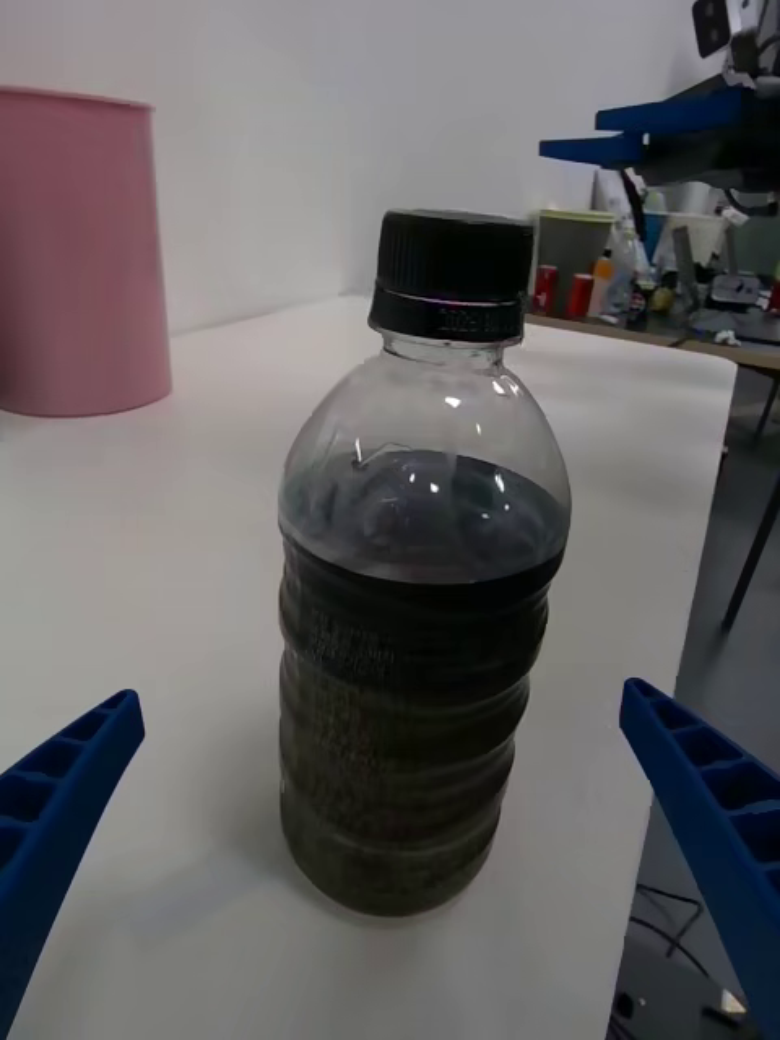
The width of the bottle at pixel (423, 528) is 6.1 cm.
